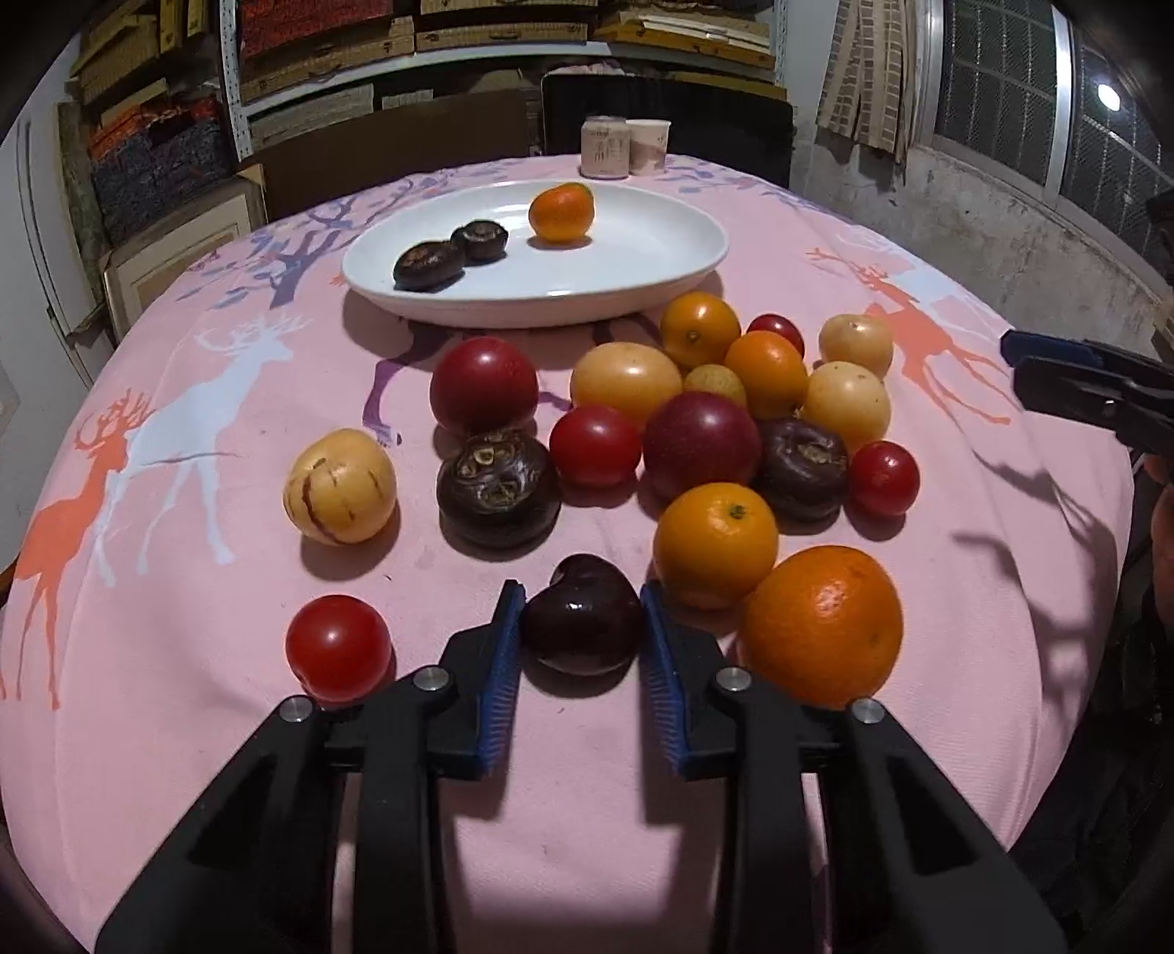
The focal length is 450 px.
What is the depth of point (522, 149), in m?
1.111
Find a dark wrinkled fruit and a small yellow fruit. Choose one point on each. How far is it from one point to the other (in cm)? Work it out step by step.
Dark wrinkled fruit: pixel (585, 624), depth: about 10.4 cm
Small yellow fruit: pixel (340, 488), depth: about 12.1 cm
Difference in the image plane: about 7.9 cm
Depth difference = 12.1 - 10.4 = 1.7 cm
Straight-line distance = sqrt(difference in the image plane^2 + depth difference^2) = sqrt(7.9^2 + 1.7^2) = 8.1 cm
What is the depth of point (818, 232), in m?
0.362
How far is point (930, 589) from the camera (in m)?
0.123
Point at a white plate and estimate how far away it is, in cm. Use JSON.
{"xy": [650, 249], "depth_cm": 29.6}
